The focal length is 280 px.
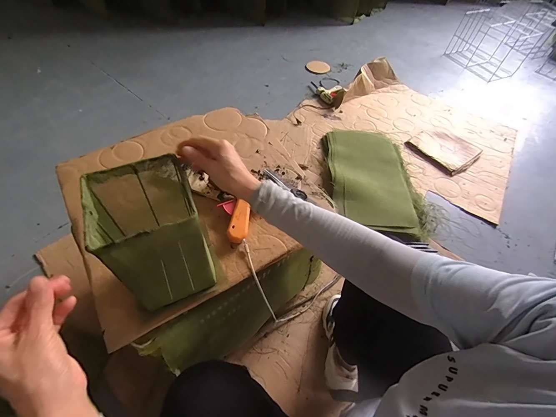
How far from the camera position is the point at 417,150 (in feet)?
4.510

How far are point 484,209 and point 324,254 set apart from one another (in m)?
1.126

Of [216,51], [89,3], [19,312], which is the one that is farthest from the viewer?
[89,3]

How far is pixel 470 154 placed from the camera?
1375 mm

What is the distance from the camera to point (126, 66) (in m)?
1.606

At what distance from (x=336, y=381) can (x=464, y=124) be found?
1529 millimetres

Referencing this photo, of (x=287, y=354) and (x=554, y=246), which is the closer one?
(x=287, y=354)

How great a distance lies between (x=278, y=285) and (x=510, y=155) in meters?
1.455

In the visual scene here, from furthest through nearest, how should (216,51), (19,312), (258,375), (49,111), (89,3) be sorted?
(89,3) > (216,51) > (49,111) > (258,375) > (19,312)

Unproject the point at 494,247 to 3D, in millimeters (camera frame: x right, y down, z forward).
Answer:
(856, 152, 1090)

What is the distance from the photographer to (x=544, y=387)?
0.660 ft

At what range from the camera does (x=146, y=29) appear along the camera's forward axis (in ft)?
7.191

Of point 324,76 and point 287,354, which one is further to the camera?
point 324,76

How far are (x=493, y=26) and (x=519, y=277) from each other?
7.868 feet

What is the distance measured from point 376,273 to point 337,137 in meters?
1.072

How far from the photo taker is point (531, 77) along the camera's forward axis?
198.4 centimetres

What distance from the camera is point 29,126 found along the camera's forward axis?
4.338ft

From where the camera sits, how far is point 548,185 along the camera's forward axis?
1326mm

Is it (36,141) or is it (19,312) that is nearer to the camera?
(19,312)

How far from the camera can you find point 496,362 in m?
0.242

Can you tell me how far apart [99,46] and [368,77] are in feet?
5.545

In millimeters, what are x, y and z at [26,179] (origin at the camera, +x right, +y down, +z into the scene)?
(-1033, -117, 1129)

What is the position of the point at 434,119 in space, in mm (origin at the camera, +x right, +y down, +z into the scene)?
(886, -508, 1565)
